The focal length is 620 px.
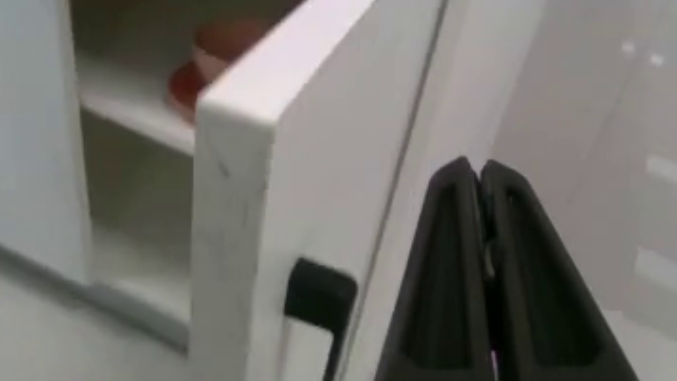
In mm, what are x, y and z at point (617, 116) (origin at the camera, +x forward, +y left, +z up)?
(1046, -496, 133)

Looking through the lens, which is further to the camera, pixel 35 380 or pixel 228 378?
pixel 35 380

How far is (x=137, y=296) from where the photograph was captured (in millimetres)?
911

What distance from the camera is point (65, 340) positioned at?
0.979 m

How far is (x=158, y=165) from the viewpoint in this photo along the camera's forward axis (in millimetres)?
1127

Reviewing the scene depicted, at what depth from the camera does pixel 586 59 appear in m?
1.027

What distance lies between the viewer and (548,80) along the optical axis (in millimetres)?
1077

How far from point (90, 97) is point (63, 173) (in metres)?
0.133

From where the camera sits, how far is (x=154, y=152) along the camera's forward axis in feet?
3.760

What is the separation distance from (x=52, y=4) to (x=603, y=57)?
814 mm

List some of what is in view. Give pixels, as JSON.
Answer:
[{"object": "black handle", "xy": [308, 353]}]

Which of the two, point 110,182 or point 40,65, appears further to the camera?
point 110,182

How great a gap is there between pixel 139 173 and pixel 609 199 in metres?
0.852

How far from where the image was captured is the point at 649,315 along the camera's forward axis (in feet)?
3.946

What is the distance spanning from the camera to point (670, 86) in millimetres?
978

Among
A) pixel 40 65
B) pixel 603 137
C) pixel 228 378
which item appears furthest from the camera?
pixel 603 137

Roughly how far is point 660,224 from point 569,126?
0.262 metres

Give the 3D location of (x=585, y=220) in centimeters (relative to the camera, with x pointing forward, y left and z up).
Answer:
(117.3, -48.8, -6.1)
